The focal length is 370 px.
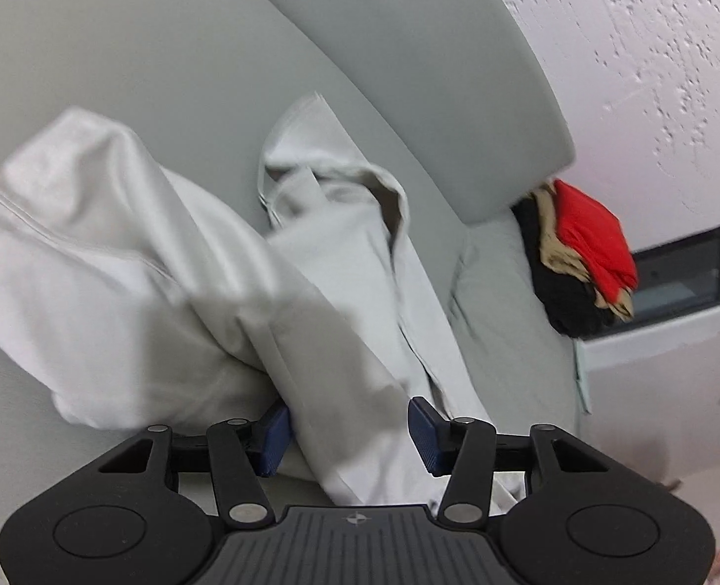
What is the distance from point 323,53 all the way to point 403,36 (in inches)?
4.21

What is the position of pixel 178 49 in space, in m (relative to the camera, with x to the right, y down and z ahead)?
(-0.133, -0.183, 0.203)

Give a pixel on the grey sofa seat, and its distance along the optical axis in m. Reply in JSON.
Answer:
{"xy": [109, 69], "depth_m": 0.154}

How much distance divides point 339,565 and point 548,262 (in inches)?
22.36

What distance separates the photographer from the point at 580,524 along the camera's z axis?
0.159 feet

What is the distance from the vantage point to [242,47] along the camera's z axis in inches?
10.36

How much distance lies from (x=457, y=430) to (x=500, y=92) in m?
0.509

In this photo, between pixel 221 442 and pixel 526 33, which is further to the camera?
pixel 526 33

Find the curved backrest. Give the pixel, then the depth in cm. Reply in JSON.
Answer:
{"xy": [430, 94], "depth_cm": 44.6}

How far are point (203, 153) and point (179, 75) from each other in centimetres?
7.1

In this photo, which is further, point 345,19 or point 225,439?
point 345,19

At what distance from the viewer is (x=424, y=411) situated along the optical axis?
12.1 cm

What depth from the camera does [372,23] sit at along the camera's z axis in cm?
38.3

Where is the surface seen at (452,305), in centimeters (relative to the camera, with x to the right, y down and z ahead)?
(11.4, 1.5, 44.6)

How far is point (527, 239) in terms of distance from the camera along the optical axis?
0.568 metres

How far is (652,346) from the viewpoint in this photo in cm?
101.1

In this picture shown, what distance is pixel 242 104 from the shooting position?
0.243 metres

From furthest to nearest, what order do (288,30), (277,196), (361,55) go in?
(361,55), (288,30), (277,196)

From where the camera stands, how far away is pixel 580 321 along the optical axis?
20.05 inches

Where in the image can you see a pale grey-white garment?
[109, 276]
